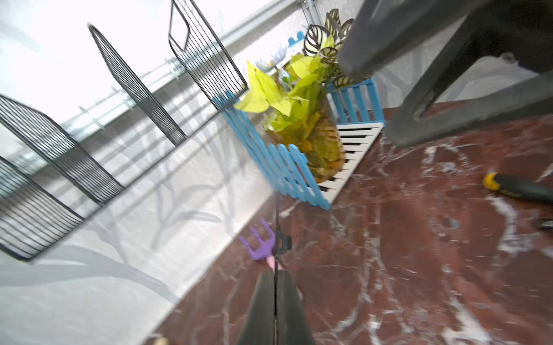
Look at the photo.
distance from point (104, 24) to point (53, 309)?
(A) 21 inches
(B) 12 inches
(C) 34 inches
(A)

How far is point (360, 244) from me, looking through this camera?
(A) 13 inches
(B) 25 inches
(A)

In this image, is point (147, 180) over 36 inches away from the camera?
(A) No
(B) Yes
(A)

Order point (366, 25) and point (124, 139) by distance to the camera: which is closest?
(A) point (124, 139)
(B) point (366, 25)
(B)

